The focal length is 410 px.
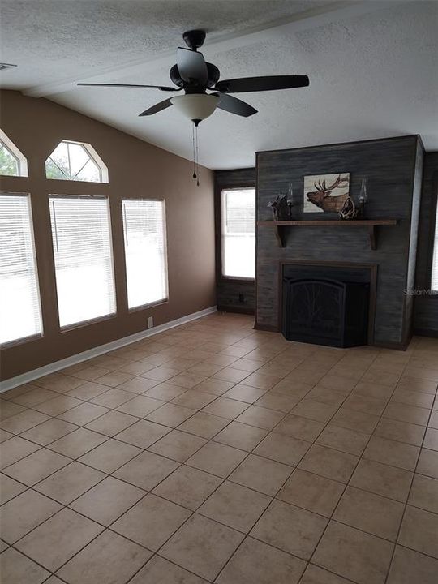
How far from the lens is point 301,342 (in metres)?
5.18

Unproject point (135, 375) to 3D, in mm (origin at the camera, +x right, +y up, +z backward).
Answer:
(-851, -851, -4148)

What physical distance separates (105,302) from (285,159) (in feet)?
9.33

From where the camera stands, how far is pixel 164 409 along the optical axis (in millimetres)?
3426

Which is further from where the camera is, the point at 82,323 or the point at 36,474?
the point at 82,323

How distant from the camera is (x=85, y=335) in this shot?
4.59 meters

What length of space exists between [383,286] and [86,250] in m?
3.40

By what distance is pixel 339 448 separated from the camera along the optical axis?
9.26 ft

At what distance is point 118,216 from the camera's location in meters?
4.86

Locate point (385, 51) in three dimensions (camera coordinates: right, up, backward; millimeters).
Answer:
(1107, 1597, -2719)

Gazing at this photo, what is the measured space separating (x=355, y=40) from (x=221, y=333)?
3789 millimetres

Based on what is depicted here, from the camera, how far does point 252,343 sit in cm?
516

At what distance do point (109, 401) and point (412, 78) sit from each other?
11.7 feet

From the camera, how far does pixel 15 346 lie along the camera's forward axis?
3.87 metres

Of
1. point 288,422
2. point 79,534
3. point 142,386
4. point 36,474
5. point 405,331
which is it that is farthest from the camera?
point 405,331

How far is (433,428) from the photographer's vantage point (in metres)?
3.08

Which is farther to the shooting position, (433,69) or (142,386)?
(142,386)

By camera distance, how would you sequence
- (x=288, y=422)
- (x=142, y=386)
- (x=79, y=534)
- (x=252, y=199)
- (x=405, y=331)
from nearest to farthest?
(x=79, y=534)
(x=288, y=422)
(x=142, y=386)
(x=405, y=331)
(x=252, y=199)

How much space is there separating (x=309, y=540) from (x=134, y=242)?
155 inches

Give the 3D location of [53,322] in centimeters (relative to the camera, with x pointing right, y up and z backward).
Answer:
(-170, -31, -421)

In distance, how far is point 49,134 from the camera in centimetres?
401

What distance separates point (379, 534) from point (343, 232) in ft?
11.5

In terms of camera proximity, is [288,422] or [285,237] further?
[285,237]
